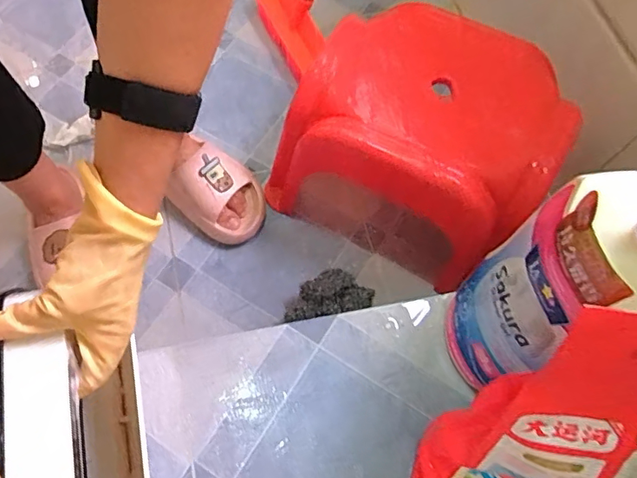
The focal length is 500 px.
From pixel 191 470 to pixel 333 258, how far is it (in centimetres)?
38.2

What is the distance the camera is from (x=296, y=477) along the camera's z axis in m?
0.48

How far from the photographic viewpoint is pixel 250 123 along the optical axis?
866mm

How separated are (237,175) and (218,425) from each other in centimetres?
38.7

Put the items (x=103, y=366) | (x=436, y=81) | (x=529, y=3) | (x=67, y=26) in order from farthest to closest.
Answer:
1. (x=67, y=26)
2. (x=529, y=3)
3. (x=436, y=81)
4. (x=103, y=366)

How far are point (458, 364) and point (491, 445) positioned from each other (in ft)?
0.53

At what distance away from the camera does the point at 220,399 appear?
507 mm

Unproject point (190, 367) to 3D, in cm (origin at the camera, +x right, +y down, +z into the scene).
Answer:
(-13.9, 13.8, 51.7)

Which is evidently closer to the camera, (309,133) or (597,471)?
(597,471)

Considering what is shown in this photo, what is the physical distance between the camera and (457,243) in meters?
0.63

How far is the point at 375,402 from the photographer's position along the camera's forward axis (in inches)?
20.83

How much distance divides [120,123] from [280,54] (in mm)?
690

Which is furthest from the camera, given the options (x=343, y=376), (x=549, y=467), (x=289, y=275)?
(x=289, y=275)

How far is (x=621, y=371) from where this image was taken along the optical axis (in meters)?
0.34

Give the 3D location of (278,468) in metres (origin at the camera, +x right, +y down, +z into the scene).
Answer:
(-0.041, 0.229, 0.486)

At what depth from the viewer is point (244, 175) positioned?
0.77 metres

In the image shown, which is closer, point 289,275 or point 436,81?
point 436,81

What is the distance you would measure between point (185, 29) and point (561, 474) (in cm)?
38.6

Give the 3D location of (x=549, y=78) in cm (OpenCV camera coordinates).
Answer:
(28.7, -20.2, 70.2)

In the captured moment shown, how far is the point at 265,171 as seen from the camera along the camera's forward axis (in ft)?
2.71

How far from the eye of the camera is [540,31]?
2.795ft

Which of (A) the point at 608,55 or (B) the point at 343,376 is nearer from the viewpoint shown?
(B) the point at 343,376

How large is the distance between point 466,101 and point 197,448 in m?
0.51
